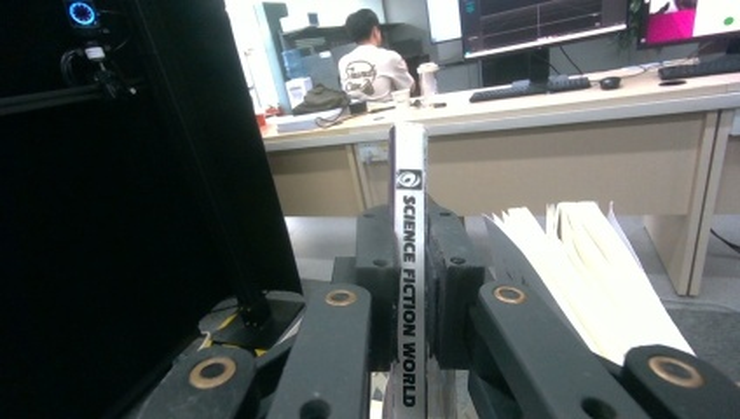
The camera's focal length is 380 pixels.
- Determine the distance from the spot at column 259, row 201 to the spot at column 707, row 353. Measure in m. A rough figure will do.
- roughly 1.5 meters
- Depth to the spot at column 65, row 343, please. Measure in m. A rough figure will do.
- 1.1 meters or so.
- Distance between the spot at column 41, row 164 and the spot at column 292, row 60 please
Measure in m. A rough figure will do.
- Roughly 4.3 meters.
- Checking: how far is the spot at column 259, row 201 from my camera right now in m? A rough figure will do.
- Maybe 1.4 meters.
- What's the camera depth reading for the spot at column 292, row 60 in m? A rough figure will do.
- The depth is 4.9 meters.
- At what distance from the camera does the spot at column 287, row 32 appear in m? A rough figure will do.
- Its depth is about 4.8 meters.
- How far is the spot at column 238, row 74 from where the picture was taken in m? A rough figure will do.
- Its depth is about 1.2 meters.
- The spot at column 707, row 353 is how far from the camera in m? A rough figure will do.
- Maybe 1.1 meters.
